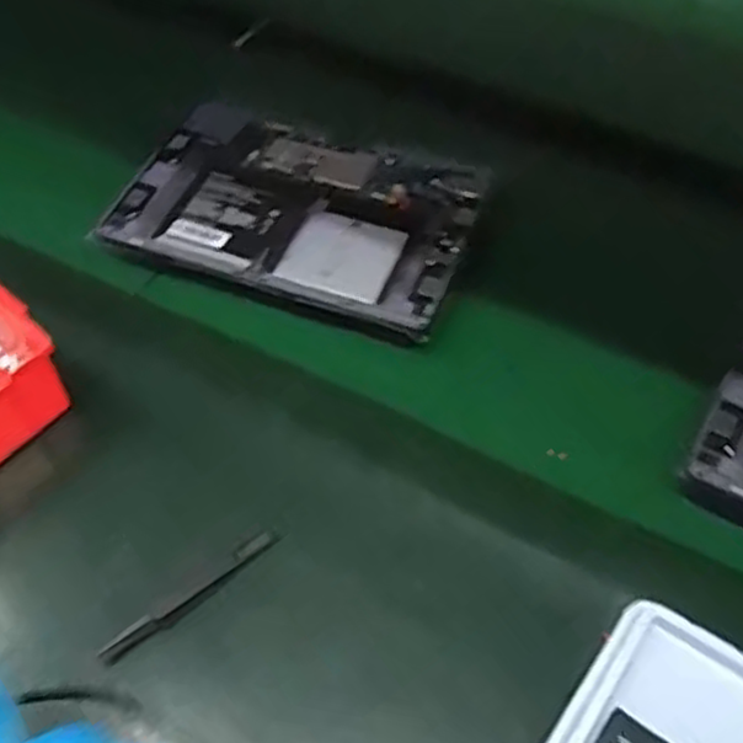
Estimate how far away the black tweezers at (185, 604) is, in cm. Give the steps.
Edges: (101, 663), (273, 531)
Real size across the view ≈ 11.9 cm
Size in pixels = sqrt((273 - 101)^2 + (663 - 531)^2) = 217 px
Focal length ≈ 880 px
Depth = focal length * real size / size in pixels = 880 * 11.9 / 217 = 48.3 cm
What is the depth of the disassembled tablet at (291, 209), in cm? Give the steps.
Edges: (146, 159), (465, 256)
Real size across the view ≈ 24.6 cm
Size in pixels = sqrt((465 - 146)^2 + (256 - 159)^2) = 333 px
Depth = focal length * real size / size in pixels = 880 * 24.6 / 333 = 65.0 cm
